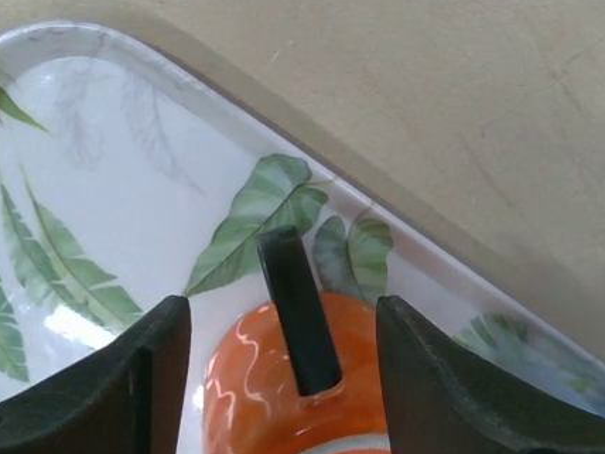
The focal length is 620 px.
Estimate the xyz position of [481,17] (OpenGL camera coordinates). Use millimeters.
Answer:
(66, 77, -228)

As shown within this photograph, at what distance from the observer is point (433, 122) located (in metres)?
0.23

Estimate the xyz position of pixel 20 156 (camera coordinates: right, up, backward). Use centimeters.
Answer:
(-9.9, 2.5, -21.3)

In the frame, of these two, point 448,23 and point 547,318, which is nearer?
point 448,23

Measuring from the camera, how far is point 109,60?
0.687 feet

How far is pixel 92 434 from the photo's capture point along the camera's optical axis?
74 mm

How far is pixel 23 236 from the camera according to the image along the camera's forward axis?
0.719 feet

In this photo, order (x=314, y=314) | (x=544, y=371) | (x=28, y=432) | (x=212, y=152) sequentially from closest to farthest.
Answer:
1. (x=28, y=432)
2. (x=314, y=314)
3. (x=212, y=152)
4. (x=544, y=371)

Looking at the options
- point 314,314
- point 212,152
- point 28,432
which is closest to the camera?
point 28,432

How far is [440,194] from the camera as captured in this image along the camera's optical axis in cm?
24.3

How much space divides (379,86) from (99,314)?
0.442ft

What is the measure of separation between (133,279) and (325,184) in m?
0.08

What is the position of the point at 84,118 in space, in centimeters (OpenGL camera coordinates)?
(-7.6, 3.8, -21.3)

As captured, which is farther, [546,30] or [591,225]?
[591,225]

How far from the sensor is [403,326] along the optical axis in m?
0.12

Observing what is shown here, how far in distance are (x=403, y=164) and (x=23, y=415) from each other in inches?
7.25

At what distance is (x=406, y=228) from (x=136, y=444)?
14.8cm

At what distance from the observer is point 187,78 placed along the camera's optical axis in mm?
199

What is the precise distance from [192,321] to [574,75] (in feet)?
0.57

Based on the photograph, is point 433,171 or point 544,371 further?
point 544,371

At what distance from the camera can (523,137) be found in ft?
0.79

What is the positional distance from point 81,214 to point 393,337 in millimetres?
140

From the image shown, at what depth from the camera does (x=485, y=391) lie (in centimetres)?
8.6
